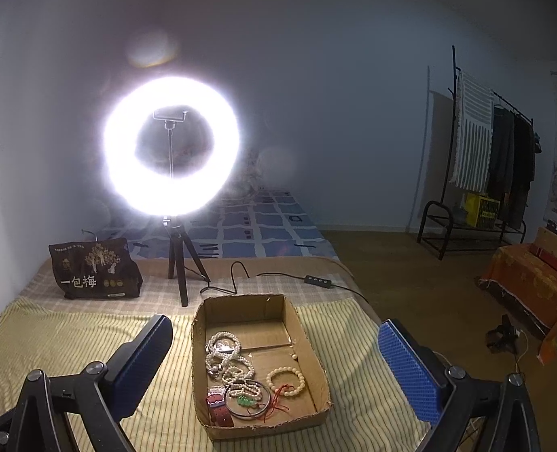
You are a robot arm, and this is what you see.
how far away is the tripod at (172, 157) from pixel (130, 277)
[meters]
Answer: 0.290 meters
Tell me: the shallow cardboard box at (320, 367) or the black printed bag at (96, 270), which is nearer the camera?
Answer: the shallow cardboard box
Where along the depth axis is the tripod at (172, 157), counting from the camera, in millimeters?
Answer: 460 millimeters
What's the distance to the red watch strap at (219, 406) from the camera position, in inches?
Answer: 9.3 inches
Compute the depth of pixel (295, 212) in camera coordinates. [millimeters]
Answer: 1299 millimeters
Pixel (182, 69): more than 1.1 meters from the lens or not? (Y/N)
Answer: Y
